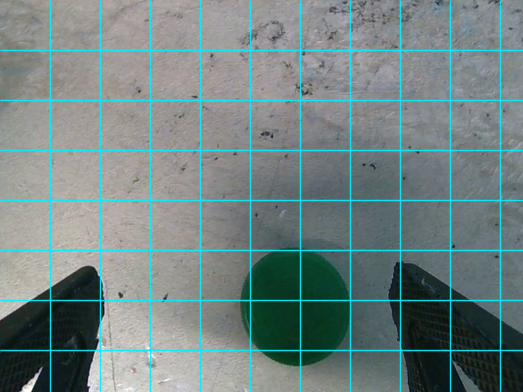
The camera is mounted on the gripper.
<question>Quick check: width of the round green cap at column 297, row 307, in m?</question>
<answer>0.039 m</answer>
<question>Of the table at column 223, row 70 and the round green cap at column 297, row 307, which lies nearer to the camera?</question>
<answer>The round green cap</answer>
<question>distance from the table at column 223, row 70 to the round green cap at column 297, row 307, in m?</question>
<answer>0.103 m</answer>
